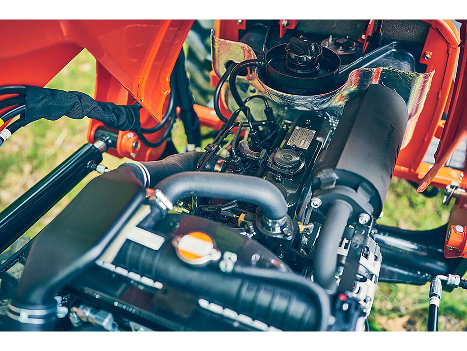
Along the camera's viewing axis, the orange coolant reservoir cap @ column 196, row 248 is 853 millimetres out.
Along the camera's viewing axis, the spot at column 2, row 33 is 938 millimetres out.
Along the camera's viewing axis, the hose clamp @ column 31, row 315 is 844 millimetres out.
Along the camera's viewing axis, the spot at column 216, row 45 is 1219 millimetres out.
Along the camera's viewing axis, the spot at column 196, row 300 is 850 millimetres out.
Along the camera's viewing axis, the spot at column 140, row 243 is 871 millimetres out.
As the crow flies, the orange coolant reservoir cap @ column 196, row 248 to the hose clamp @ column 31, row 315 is 228 millimetres.
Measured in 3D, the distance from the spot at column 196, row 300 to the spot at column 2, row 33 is 470 millimetres.
